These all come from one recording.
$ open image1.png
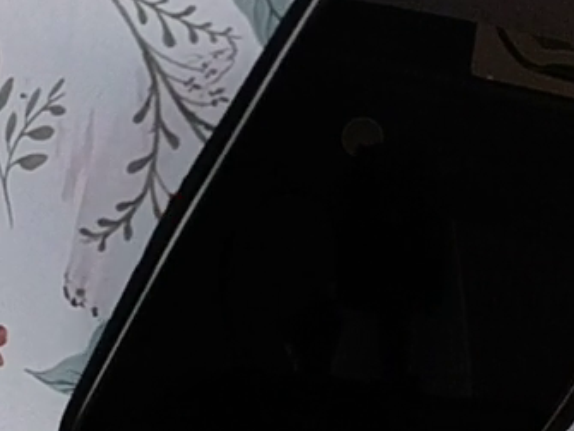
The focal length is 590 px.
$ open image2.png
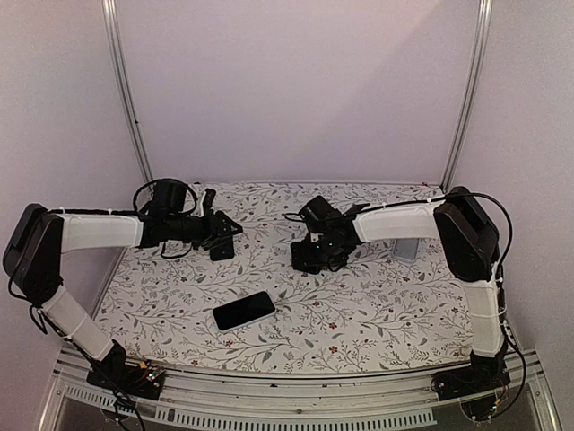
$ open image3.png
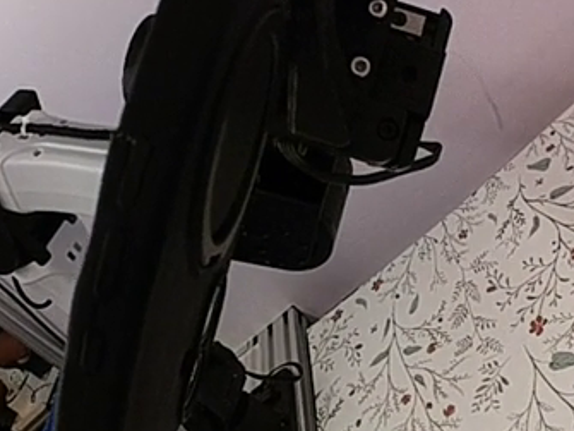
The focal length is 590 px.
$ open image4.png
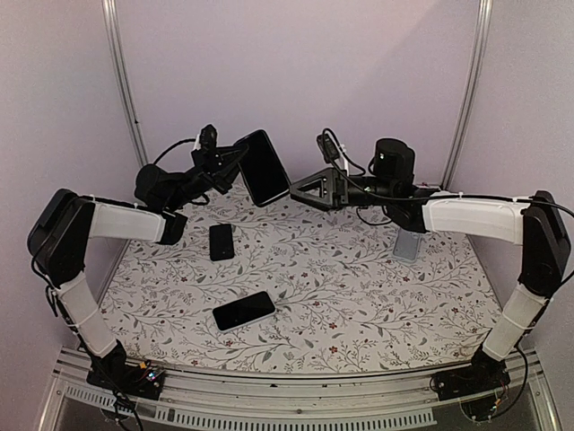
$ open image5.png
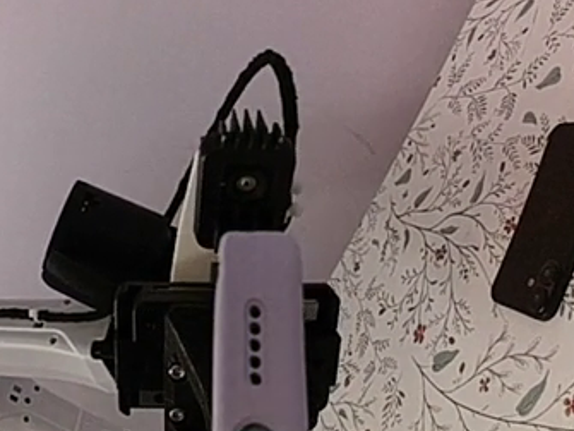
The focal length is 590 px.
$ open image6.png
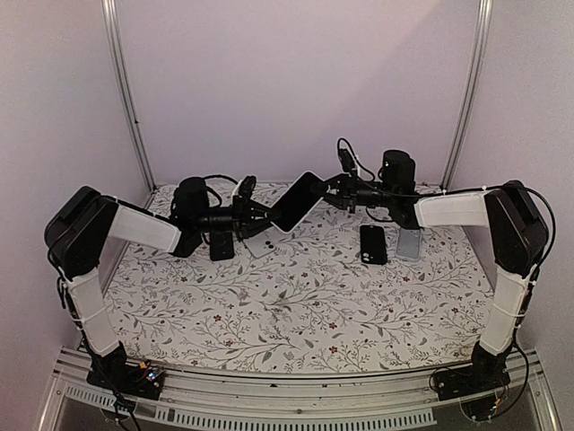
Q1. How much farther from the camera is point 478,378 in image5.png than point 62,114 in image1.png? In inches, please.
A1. 11.3

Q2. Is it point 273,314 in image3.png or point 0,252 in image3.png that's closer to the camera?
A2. point 0,252 in image3.png

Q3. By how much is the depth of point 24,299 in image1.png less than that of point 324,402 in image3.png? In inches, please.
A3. 19.4

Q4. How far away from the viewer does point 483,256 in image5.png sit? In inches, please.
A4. 18.0

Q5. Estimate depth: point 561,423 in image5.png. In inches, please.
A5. 12.4

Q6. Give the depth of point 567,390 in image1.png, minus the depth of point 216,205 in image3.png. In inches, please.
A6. -1.1

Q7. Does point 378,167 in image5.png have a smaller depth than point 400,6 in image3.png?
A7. no

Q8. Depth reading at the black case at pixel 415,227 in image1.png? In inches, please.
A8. 3.5

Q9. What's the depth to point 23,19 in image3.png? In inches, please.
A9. 23.8

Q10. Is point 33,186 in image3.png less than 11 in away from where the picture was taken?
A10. no

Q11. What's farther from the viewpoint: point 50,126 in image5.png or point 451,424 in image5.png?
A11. point 50,126 in image5.png

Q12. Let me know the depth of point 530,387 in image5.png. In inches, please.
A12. 13.8

